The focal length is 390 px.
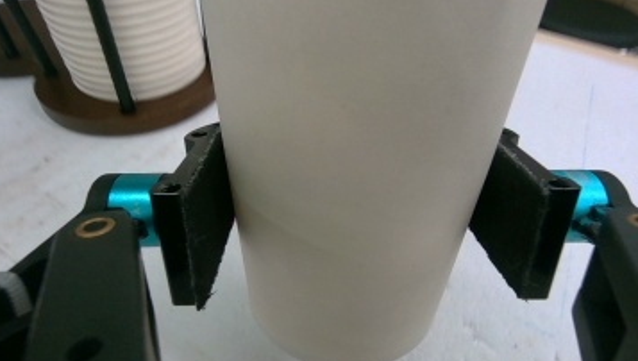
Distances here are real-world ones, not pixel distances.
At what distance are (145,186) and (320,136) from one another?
0.043 meters

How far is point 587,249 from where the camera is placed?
0.168 metres

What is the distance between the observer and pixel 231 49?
0.063 m

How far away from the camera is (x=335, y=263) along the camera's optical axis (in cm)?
7.9

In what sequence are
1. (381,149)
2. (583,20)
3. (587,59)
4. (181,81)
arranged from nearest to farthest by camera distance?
1. (381,149)
2. (181,81)
3. (587,59)
4. (583,20)

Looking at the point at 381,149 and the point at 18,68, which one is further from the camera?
the point at 18,68

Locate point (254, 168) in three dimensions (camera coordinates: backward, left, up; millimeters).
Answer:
(-74, 12, 2)

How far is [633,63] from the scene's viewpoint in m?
0.289

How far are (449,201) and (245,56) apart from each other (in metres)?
0.046

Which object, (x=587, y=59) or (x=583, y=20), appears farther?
(x=583, y=20)

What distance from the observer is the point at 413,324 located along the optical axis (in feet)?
0.319

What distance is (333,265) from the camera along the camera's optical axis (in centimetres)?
7.9

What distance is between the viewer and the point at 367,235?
0.074 meters

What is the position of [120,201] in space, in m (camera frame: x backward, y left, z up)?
(-0.080, 0.041, -0.004)

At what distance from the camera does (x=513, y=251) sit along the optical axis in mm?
83

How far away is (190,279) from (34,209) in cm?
13.4

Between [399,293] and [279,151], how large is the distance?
0.142 feet

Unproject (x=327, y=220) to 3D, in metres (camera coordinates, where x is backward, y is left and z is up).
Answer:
(-0.073, -0.002, -0.007)

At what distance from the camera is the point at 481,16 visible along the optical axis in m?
0.054

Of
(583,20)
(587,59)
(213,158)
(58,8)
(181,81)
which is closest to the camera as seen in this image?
(213,158)

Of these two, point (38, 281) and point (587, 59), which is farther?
point (587, 59)

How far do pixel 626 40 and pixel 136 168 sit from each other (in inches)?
40.55

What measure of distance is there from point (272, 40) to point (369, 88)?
0.052 ft
